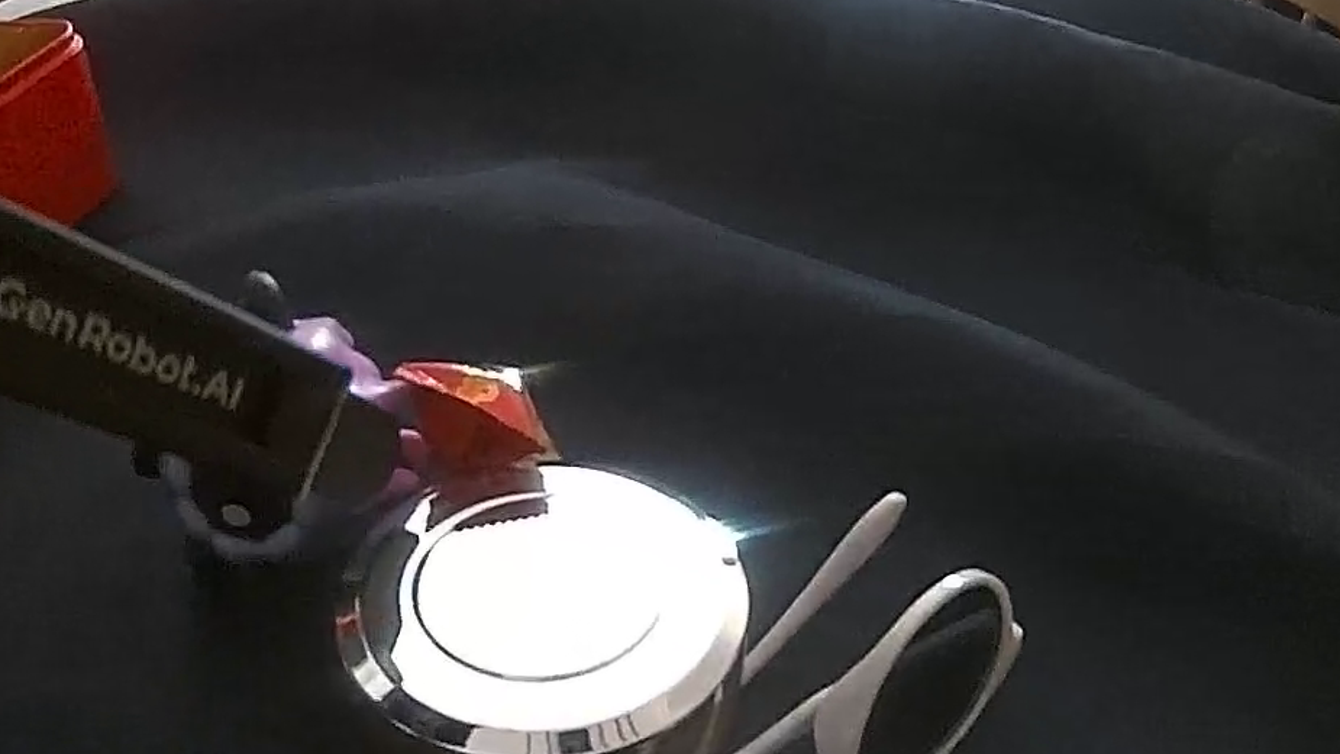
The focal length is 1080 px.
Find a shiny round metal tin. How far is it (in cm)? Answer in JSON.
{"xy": [539, 640], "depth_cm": 18.8}
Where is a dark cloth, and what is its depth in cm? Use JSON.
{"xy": [1297, 371], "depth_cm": 25.2}
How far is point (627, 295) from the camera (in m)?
0.268
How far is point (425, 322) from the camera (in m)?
0.279
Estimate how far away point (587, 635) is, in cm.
18.8
